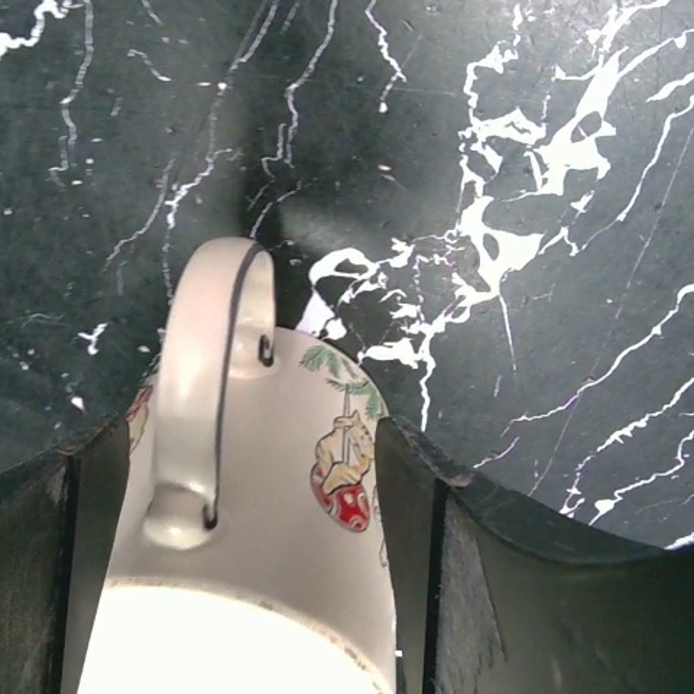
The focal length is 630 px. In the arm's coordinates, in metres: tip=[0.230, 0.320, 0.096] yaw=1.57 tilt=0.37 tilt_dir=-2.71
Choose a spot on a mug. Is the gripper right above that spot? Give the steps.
Mug: pixel (247, 603)
Going straight down, the gripper lands at: (271, 355)
Error right in the picture ~ 0.006 m (as if seen from straight overhead; perspective puts the point's pixel left of the landing spot)
Error up in the picture ~ -0.021 m
Picture right, in the arm's axes = (cos(yaw), sin(yaw)) = (cos(1.57), sin(1.57)) = (0.001, 1.000)
Picture up, in the arm's axes = (-sin(yaw), cos(yaw)) = (-1.000, 0.001)
Move = error right * picture right + error up * picture up = 0.006 * (0.001, 1.000) + (-0.021) * (-1.000, 0.001) = (0.021, 0.006) m
New position = tip + move = (0.230, 0.320) + (0.021, 0.006) = (0.251, 0.326) m
Distance to move = sqrt(0.021**2 + 0.006**2) = 0.022 m
Lined up (within 0.02 m)? 0.022 >= 0.02, so no
